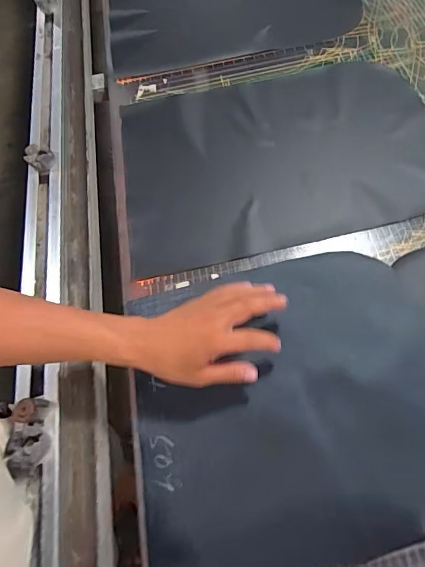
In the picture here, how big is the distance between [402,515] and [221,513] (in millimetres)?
196

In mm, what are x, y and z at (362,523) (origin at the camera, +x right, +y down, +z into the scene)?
(165, 248, 479)

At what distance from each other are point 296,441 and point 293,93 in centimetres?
53.3

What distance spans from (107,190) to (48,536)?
1.676ft

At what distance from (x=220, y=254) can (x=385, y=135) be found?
34.1 cm

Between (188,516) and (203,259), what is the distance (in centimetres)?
29.4

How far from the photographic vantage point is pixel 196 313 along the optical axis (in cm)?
47.2

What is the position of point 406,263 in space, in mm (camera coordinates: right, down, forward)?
(268, -29, 533)

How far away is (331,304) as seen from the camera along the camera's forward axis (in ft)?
1.769

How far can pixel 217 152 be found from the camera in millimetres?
635

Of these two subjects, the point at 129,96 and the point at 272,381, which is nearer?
the point at 272,381

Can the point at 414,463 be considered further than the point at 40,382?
No

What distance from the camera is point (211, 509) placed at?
1.671ft

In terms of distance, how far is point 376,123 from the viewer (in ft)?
2.031

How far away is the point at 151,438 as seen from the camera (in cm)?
53.4

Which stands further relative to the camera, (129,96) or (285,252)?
(129,96)

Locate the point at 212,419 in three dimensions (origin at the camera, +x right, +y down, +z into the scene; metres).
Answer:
(0.005, 0.155, 0.536)

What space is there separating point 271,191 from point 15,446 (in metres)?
0.438

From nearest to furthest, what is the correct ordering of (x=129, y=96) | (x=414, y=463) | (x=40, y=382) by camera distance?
1. (x=414, y=463)
2. (x=40, y=382)
3. (x=129, y=96)

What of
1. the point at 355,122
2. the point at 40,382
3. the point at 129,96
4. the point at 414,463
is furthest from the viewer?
the point at 129,96

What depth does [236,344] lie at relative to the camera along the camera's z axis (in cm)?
47.2

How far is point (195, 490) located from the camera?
516 millimetres

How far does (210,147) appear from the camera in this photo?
2.095 ft
